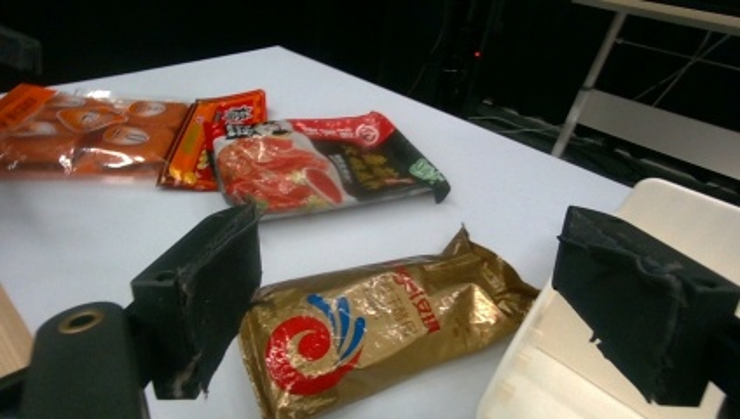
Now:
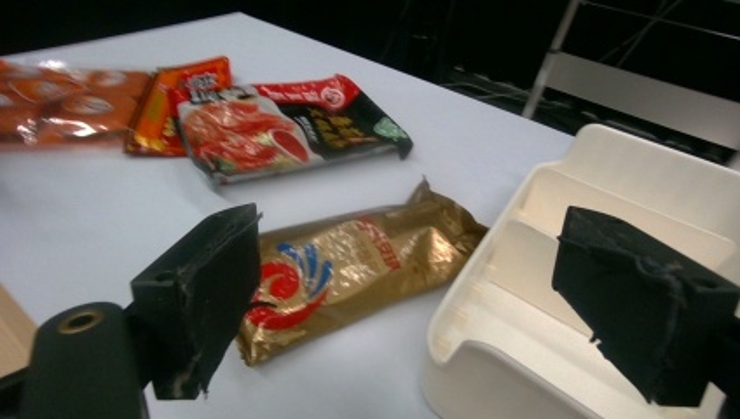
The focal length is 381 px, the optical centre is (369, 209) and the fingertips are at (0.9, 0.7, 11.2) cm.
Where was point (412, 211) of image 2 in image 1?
[451, 263]
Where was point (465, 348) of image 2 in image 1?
out of view
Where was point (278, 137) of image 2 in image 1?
[311, 175]
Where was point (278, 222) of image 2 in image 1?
[308, 269]
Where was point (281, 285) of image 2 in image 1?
[311, 343]
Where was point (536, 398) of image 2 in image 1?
out of view
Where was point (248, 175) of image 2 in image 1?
[279, 214]
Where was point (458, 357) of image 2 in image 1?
out of view
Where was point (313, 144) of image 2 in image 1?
[347, 184]
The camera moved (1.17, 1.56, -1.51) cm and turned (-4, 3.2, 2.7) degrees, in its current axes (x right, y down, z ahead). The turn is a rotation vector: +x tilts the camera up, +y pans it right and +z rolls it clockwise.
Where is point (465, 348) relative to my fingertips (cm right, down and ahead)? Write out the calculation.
Same point in image 1: out of view, so can't triangulate
Depth by eye ≈ 14.5 cm
Right of the camera = (x - centre x) * depth / focal length = (465 - 369) * 14.5 / 381 = 3.7 cm
Down from the camera = (y - centre y) * depth / focal length = (348 - 209) * 14.5 / 381 = 5.3 cm
From the fingertips = (right, down, depth) - fingertips = (3.7, 5.3, 14.5) - (0.9, 0.7, 11.2) = (2.8, 4.6, 3.3) cm
If I closed now, would that point be between the fingertips? no
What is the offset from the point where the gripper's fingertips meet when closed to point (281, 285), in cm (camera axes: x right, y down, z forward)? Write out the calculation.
Same point in image 1: (311, 343)
Lens distortion: small
Without the rotation = (311, 343) rotated by (4, -3.2, -2.7) degrees = (296, 318)
Shift in y = 318 - 285 = 33 px
Pixels from centre = 318 - 209 = 109 px
Depth = (focal length * move down - pixels from centre * move ahead) / shift = (381 * 1.56 - 109 * (-1.51)) / 33 = (594.36 - (-164.59)) / 33 = 758.95 / 33 = 23.0 cm
Right of the camera = (x - centre x) * depth / focal length = (281 - 369) * 23.0 / 381 = -5.3 cm
Down from the camera = (y - centre y) * depth / focal length = (285 - 209) * 23.0 / 381 = 4.6 cm
From the fingertips = (right, down, depth) - fingertips = (-5.3, 4.6, 23.0) - (0.9, 0.7, 11.2) = (-6.2, 3.9, 11.8) cm
If I closed now, would that point be between the fingertips? no
